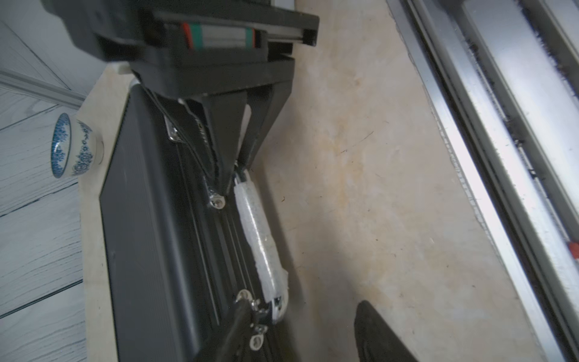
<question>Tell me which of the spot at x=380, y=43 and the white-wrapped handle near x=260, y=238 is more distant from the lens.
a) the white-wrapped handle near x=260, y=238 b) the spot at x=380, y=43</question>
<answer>b) the spot at x=380, y=43</answer>
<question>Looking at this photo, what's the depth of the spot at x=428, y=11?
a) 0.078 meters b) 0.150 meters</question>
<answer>b) 0.150 meters</answer>
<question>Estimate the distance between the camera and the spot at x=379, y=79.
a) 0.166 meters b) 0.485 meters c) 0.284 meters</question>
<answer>a) 0.166 meters</answer>
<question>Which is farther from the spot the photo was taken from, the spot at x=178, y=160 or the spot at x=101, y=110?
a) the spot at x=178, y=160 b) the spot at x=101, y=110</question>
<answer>b) the spot at x=101, y=110</answer>
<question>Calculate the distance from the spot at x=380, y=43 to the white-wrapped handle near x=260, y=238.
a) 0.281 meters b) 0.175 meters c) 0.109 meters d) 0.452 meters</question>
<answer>b) 0.175 meters</answer>
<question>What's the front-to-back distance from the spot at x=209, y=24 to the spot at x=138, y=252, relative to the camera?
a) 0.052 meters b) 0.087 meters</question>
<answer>b) 0.087 meters</answer>
